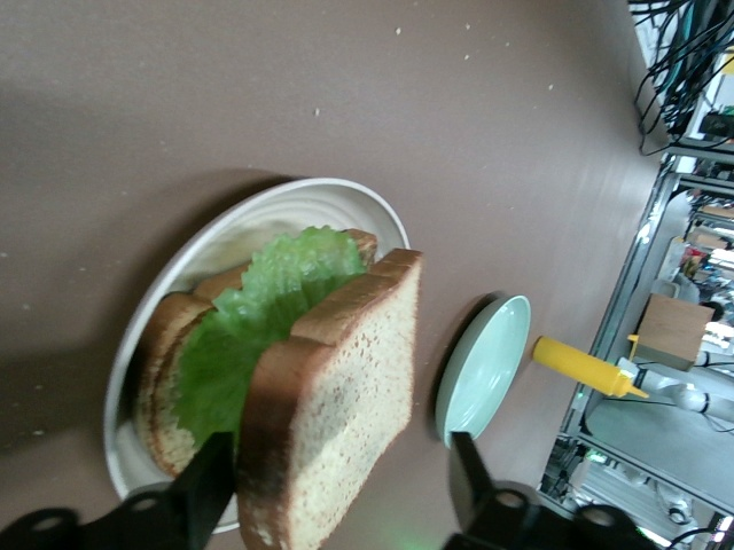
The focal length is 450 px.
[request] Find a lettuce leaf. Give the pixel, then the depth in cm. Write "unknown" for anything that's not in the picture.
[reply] (258, 328), 18.9 centimeters
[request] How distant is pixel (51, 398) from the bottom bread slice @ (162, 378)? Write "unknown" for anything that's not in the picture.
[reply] 4.1 centimeters.
